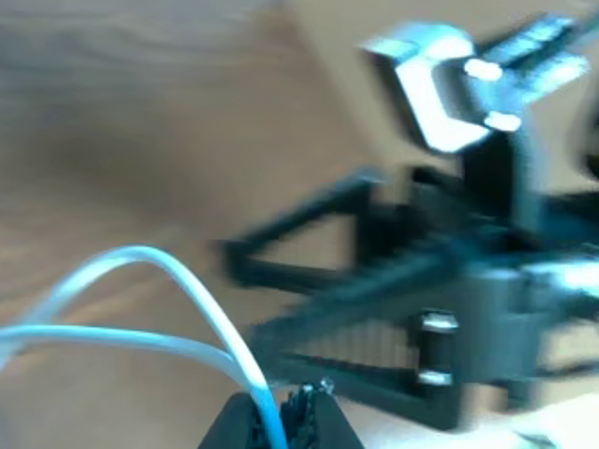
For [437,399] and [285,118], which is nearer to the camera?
[437,399]

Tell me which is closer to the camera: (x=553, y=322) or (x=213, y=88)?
(x=553, y=322)

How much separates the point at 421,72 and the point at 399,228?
0.083m

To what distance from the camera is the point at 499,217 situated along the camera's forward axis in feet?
0.696

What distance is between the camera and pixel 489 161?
209mm

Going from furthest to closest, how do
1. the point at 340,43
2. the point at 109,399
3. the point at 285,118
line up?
the point at 340,43 → the point at 285,118 → the point at 109,399

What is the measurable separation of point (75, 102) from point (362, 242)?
41.2cm

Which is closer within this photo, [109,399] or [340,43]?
[109,399]

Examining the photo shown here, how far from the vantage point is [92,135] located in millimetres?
558

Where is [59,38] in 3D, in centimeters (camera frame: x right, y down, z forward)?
(-24.5, -19.0, 58.2)

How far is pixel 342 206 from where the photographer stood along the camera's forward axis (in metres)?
0.253

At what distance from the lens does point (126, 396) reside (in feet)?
1.531

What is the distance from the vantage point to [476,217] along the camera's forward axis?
0.211 metres

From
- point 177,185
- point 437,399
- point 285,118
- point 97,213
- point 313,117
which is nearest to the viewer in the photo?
point 437,399

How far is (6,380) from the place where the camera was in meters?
0.406

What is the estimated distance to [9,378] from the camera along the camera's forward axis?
0.409m

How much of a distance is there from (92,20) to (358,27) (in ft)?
1.431

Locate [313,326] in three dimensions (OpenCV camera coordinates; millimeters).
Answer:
(4, 32, 185)

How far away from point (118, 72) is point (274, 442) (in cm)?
60.5

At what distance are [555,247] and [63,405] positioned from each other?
0.369 m

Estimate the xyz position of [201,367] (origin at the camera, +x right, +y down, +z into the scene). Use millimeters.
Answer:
(-91, 131, 533)

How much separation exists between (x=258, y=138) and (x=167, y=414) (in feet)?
1.250

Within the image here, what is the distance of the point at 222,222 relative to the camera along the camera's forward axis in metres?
0.635
